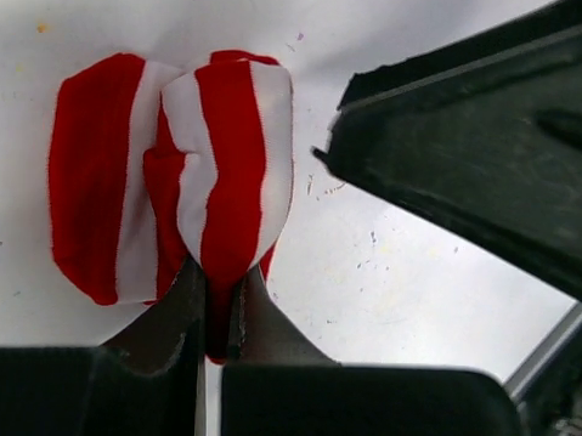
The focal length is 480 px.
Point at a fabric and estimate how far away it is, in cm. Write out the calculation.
Position in the image: (171, 158)
Opposite edges: (50, 196), (291, 196)
Apparent size = 291 - 50 = 241 px
Actual size ~ 7.1 cm
Distance from the camera = focal length * actual size / apparent size = 480 * 7.1 / 241 = 14.1 cm
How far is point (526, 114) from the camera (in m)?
0.077
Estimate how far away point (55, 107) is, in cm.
14.3
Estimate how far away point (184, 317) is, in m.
0.094
